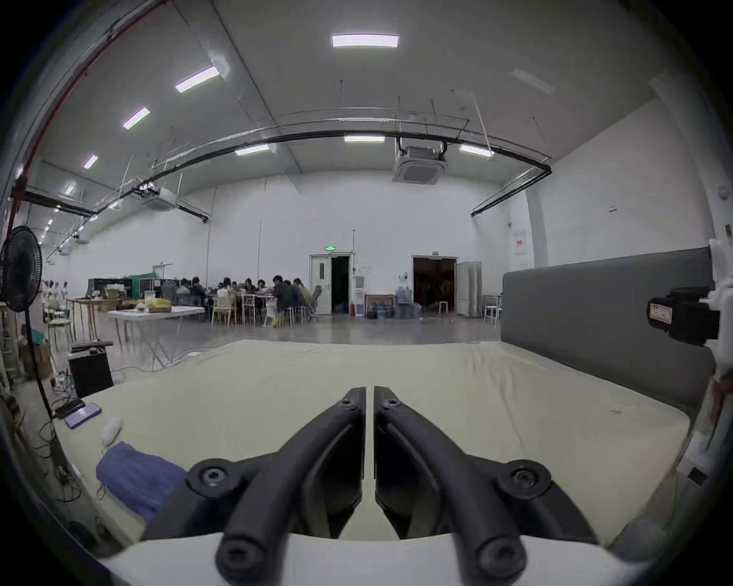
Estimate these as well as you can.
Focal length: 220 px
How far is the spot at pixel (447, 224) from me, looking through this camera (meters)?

About 7.32 metres from the camera.

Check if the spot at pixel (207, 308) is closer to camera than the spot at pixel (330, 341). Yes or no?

No

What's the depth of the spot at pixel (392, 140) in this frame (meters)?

5.45 metres from the camera.

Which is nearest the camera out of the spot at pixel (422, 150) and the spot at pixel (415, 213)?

The spot at pixel (422, 150), it seems.

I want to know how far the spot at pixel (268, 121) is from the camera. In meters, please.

It's about 4.06 metres away.

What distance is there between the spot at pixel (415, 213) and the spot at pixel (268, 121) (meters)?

Estimated: 5.58 metres.

